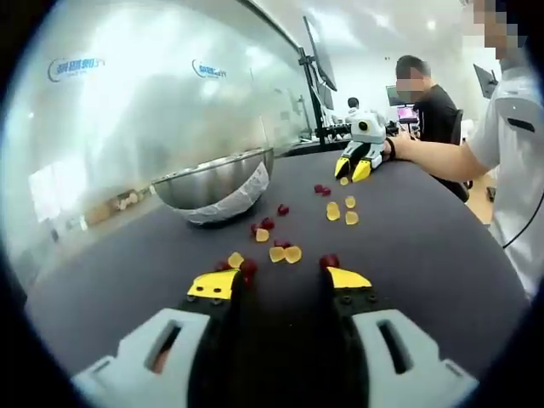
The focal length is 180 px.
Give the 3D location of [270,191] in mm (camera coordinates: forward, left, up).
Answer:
(377, 14, 14)

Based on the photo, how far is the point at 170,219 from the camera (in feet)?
1.132

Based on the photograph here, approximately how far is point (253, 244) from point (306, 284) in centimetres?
8.7

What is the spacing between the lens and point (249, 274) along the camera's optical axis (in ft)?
0.469

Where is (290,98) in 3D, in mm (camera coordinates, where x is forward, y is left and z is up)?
(1702, -136, 1063)

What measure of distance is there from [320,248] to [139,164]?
2.051 ft

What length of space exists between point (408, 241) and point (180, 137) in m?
0.780

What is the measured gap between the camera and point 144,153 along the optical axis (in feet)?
1.618

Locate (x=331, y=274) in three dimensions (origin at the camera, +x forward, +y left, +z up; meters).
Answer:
(0.103, -0.034, -0.048)

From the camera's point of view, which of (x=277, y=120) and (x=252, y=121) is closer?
(x=252, y=121)

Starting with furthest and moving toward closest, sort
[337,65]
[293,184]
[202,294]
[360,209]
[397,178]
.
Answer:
[337,65] → [293,184] → [397,178] → [360,209] → [202,294]

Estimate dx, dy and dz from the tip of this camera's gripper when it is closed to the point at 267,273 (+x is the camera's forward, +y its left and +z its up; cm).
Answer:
(2.2, 0.6, -1.5)

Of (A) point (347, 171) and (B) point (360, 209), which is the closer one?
(B) point (360, 209)

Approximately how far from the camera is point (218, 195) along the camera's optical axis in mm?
203

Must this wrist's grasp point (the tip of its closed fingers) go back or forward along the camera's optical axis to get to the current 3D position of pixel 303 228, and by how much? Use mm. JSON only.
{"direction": "forward", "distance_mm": 86}

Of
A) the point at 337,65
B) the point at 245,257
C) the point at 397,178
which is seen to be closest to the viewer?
the point at 245,257

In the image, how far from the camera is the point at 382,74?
7.897ft

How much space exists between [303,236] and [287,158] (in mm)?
686

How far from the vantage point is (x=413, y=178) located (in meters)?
0.272

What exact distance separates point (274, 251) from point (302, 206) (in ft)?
0.391

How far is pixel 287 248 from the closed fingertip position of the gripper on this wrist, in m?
0.039

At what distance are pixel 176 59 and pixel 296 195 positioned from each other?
2.618 ft

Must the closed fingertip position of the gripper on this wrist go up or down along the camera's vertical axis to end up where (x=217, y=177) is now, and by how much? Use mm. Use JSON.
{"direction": "up", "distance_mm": 74}

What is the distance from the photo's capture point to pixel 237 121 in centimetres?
96.3

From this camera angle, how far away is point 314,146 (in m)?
1.296

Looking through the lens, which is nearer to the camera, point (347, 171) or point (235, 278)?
point (235, 278)

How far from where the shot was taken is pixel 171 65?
1.654 feet
